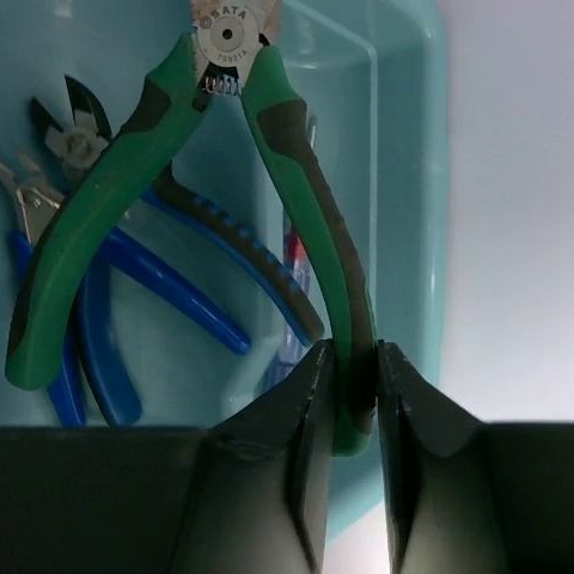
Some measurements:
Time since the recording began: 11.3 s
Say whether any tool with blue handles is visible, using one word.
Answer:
Yes
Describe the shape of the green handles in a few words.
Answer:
Long and gently curved
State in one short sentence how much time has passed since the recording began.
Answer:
11.3 seconds have passed since the recording began.
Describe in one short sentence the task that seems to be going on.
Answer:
A gripper seems to be picking up or placing green-handled pliers at a teal bin of tools.
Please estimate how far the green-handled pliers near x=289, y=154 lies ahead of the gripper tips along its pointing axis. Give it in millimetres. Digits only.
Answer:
20
